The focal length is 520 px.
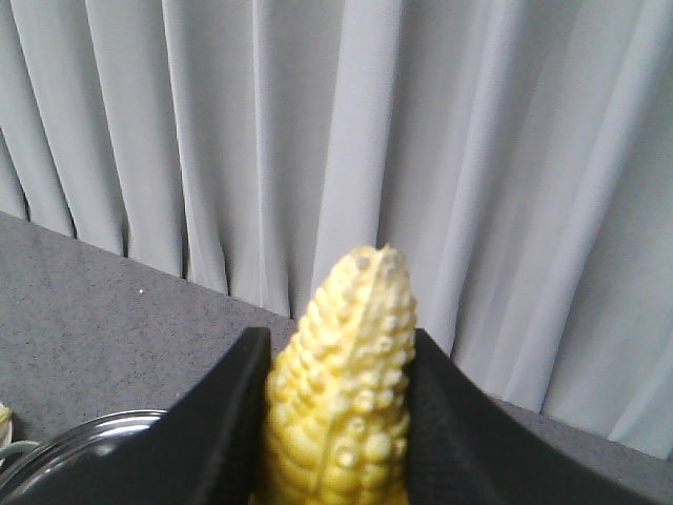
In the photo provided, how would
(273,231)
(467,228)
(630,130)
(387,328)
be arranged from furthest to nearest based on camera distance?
(273,231), (467,228), (630,130), (387,328)

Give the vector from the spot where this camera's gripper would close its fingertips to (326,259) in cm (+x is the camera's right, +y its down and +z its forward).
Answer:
(-1.6, 0.1, 60.0)

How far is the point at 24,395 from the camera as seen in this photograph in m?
0.68

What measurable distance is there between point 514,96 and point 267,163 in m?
0.30

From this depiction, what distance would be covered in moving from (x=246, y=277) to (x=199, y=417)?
766 mm

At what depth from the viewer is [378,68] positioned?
0.54 m

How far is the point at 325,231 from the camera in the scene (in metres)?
0.70

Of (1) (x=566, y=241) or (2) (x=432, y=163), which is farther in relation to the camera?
(2) (x=432, y=163)

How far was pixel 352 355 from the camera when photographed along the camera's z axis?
87mm

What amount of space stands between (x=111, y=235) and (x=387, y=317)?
92.3cm

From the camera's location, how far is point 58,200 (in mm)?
929

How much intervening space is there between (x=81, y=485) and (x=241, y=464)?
18 mm

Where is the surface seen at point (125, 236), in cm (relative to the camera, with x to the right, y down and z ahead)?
(-37.8, -0.1, 92.8)

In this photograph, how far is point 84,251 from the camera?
938 mm

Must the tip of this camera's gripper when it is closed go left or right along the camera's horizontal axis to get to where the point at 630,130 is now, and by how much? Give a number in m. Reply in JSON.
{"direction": "right", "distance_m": 0.262}

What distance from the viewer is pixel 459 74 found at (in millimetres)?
555

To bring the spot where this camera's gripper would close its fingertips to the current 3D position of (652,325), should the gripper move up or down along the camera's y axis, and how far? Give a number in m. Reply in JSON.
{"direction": "down", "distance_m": 0.069}

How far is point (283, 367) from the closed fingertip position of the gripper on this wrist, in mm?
29

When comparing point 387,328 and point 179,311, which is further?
point 179,311

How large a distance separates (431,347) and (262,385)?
3.3 centimetres

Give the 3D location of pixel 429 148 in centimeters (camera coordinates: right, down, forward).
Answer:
(10.7, -10.4, 61.3)

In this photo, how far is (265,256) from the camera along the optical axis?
752mm

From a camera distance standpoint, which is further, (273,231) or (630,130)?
(273,231)

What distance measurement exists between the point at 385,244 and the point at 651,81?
34.6 cm

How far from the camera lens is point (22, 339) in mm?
755

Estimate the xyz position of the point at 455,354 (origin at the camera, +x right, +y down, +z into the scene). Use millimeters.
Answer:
(161, 161, 714)

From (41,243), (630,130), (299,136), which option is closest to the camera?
(630,130)
